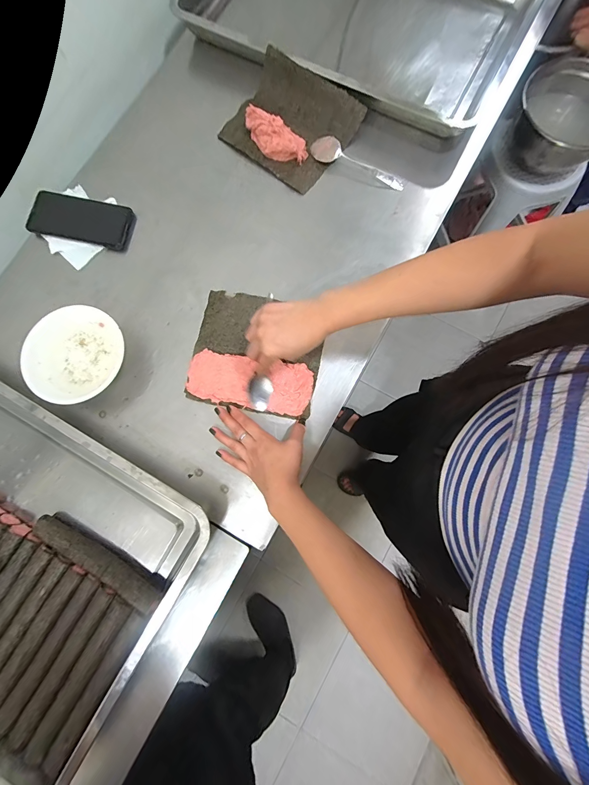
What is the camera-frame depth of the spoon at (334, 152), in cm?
54.6
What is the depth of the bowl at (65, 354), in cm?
48.4
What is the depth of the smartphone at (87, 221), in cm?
53.4
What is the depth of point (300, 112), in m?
0.53
